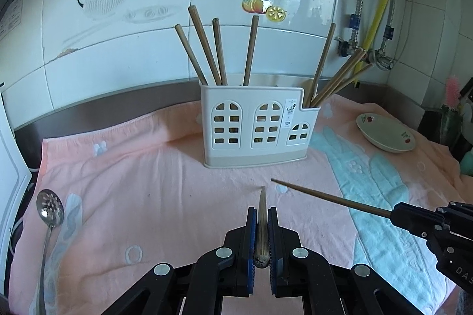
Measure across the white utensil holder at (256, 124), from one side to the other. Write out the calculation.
Real span: about 15.6 cm
Edge pixels: (258, 74), (263, 165)
Span in pixels = sqrt((263 - 258)^2 + (165 - 74)^2) = 91 px
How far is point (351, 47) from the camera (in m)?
0.415
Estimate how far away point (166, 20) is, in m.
0.266
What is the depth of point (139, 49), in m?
0.278
